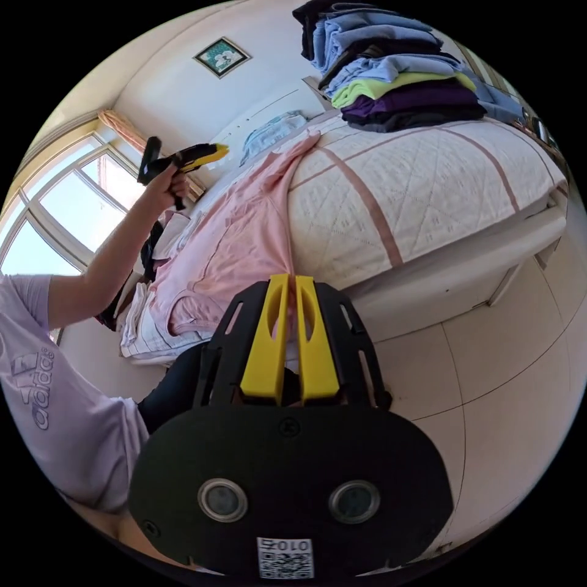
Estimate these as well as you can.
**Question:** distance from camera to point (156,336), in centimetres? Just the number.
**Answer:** 42.1

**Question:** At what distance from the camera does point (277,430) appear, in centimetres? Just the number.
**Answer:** 4.4

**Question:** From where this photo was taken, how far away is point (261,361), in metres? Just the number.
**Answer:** 0.069

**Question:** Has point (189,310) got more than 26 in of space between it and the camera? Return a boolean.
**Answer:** false

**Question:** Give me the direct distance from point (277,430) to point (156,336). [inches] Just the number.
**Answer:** 22.3

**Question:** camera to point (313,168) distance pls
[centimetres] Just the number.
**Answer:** 24.5

